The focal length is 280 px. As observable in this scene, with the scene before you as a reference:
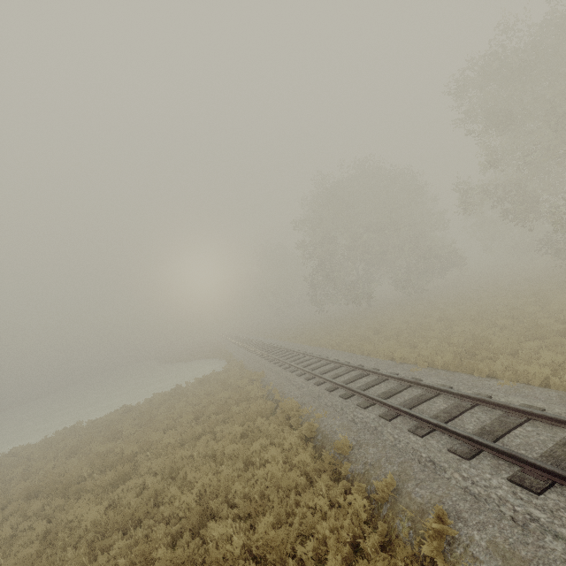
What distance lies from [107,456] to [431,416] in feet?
43.6

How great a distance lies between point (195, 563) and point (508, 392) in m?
8.76

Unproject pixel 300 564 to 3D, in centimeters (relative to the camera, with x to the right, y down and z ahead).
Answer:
(30, 489, 491)

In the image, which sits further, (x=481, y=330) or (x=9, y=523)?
(x=481, y=330)

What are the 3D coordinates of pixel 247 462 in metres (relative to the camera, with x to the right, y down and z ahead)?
(-1.15, 5.80, 9.12)

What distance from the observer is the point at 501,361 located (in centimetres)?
1014

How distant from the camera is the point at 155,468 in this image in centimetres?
1043

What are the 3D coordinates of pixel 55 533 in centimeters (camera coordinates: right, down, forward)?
(-693, 763, 862)

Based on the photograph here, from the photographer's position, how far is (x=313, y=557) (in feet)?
17.1

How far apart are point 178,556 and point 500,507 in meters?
6.01

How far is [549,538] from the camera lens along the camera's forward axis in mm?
3967

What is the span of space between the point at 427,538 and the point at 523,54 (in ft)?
82.1

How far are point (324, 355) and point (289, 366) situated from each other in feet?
7.42

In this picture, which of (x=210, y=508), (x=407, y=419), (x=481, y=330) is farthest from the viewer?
(x=481, y=330)

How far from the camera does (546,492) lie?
452cm

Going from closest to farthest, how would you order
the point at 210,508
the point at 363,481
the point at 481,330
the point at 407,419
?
1. the point at 363,481
2. the point at 210,508
3. the point at 407,419
4. the point at 481,330

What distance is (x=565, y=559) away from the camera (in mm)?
3697

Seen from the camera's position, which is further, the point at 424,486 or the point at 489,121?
the point at 489,121

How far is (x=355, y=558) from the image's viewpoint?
15.3ft

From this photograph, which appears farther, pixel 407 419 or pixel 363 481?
pixel 407 419

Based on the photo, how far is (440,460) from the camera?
5949mm
